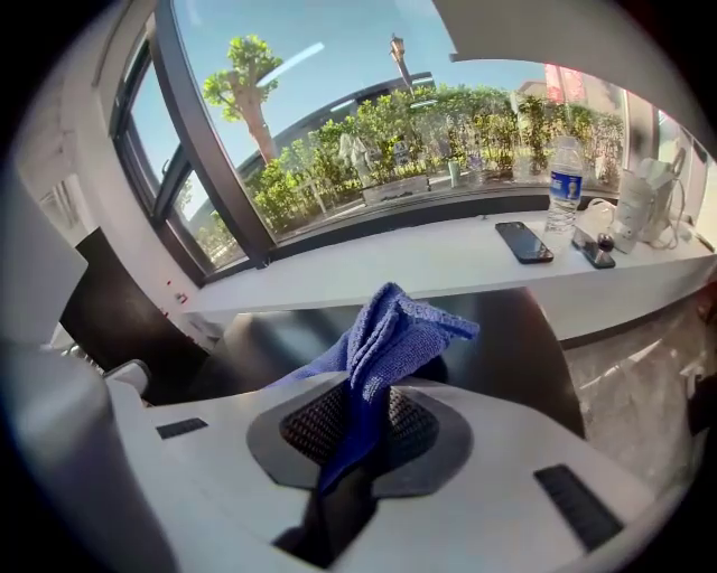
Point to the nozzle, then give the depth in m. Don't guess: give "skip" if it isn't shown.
skip
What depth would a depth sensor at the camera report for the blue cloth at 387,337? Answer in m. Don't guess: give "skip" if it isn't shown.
0.093 m
